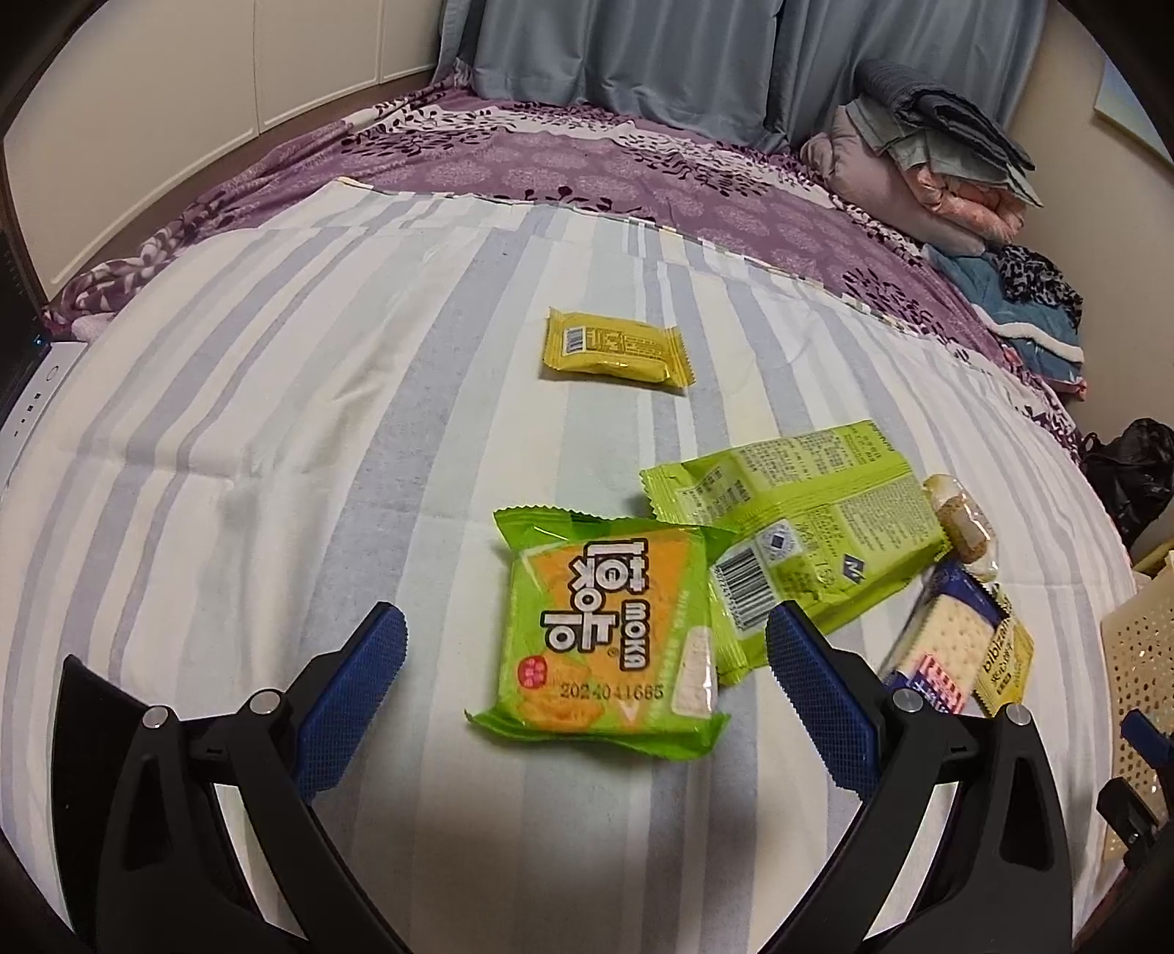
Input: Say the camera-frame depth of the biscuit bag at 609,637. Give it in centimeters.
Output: 11
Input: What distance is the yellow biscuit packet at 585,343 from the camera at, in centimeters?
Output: 21
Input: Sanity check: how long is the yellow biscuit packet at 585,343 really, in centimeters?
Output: 7
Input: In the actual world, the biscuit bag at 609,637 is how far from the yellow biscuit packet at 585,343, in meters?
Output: 0.15
